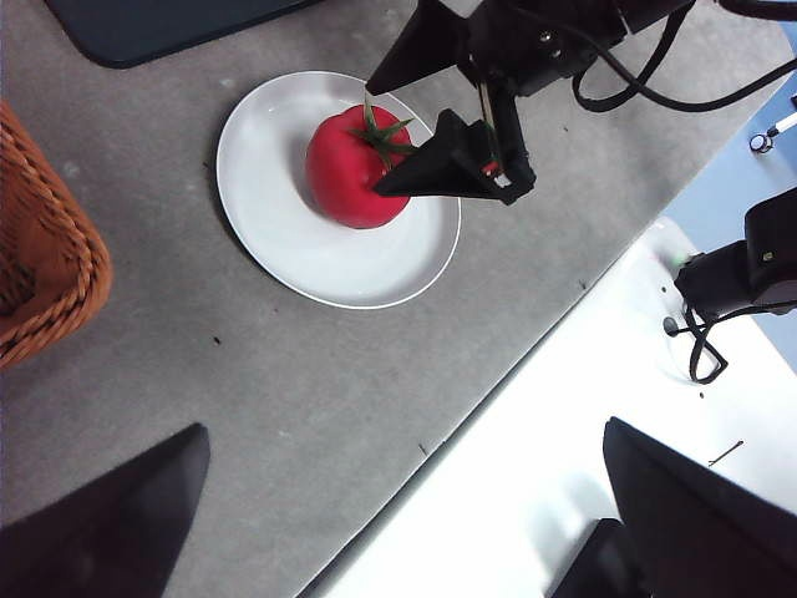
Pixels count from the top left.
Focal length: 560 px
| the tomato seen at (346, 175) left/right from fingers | 4.1 centimeters to the left |
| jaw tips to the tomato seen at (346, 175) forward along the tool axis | 26.5 centimeters |
